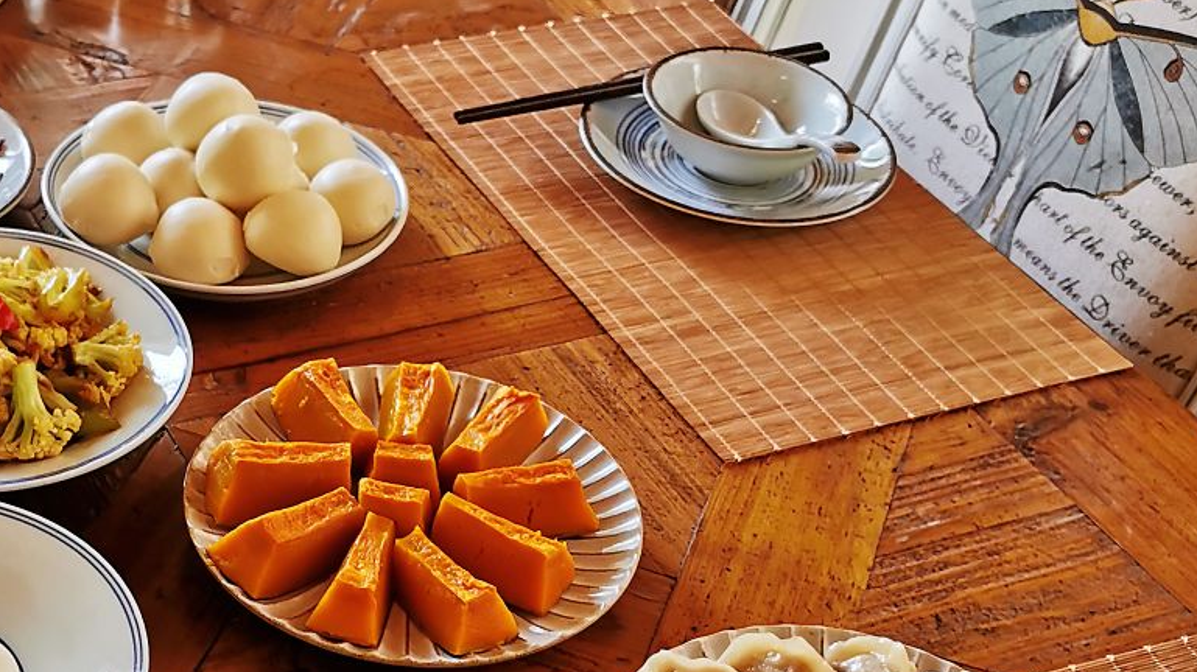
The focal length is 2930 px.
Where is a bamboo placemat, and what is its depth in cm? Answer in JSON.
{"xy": [743, 285], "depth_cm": 150.1}
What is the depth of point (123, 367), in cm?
131.5
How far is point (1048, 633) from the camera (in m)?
1.269
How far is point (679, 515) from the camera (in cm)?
132.6
